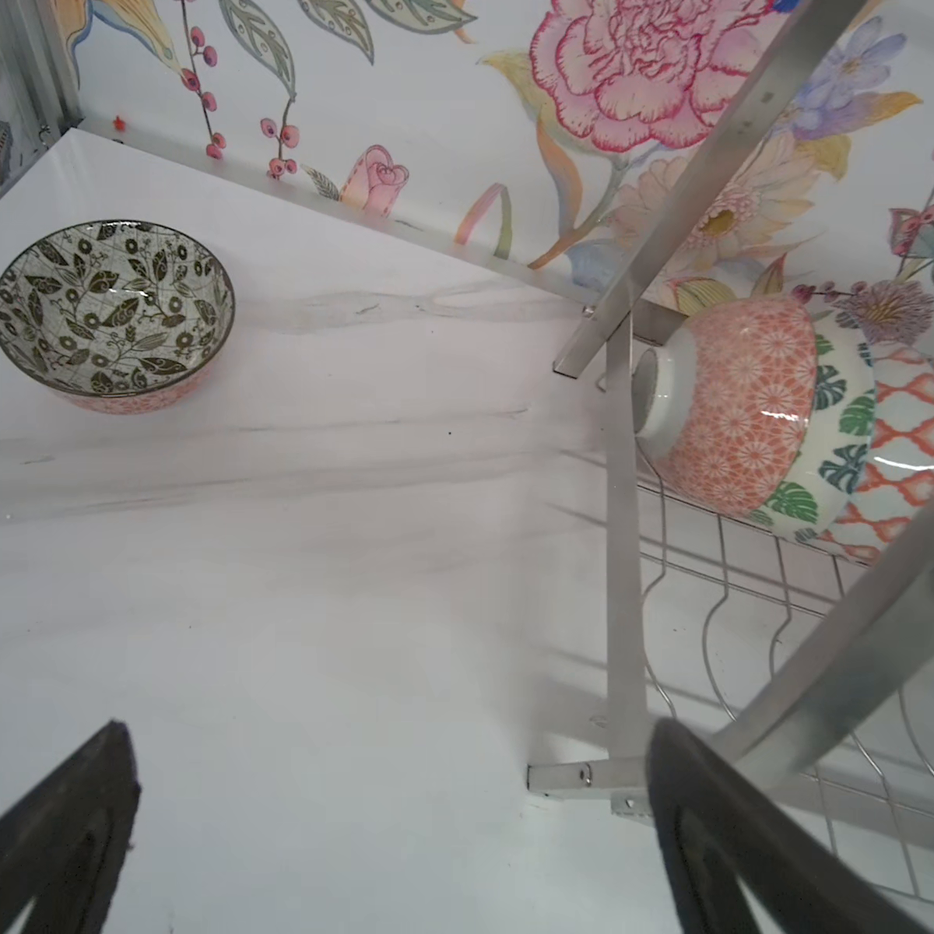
Operator: Check whether the leaf bowl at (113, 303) sits less than 20 in away from the jaw tips.
Robot: Yep
